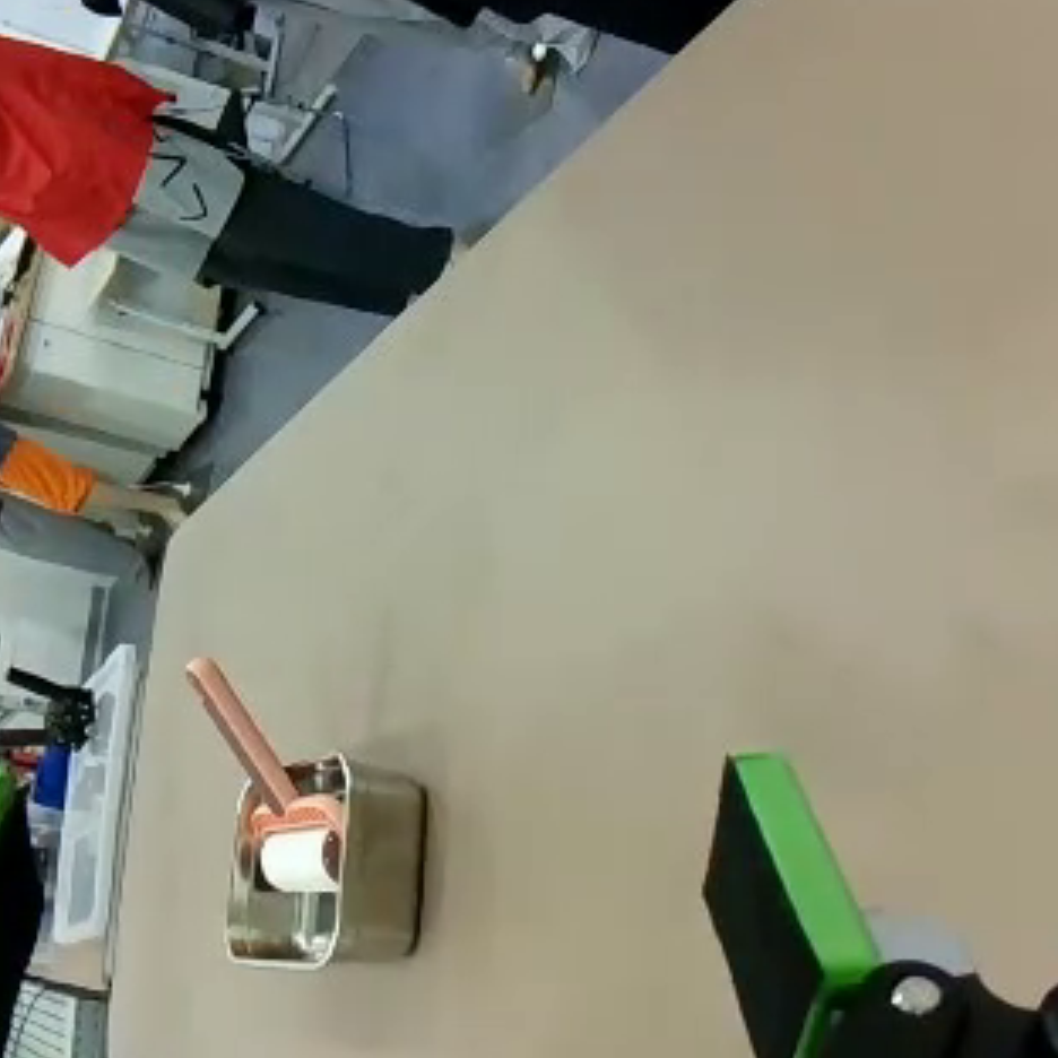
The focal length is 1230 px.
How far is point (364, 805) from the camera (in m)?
0.668
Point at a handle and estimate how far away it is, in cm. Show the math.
Position in the image: (266, 771)
Endpoints: (197, 657), (287, 809)
Size in the image = √((287 − 197)² + (809 − 657)²) = 177 px
Physical size ≈ 11.0 cm
Distance from the camera = focal length × physical size / size in the image = 1230 × 11.0 / 177 = 76.4 cm
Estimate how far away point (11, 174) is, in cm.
241.1
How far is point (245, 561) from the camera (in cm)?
111.9
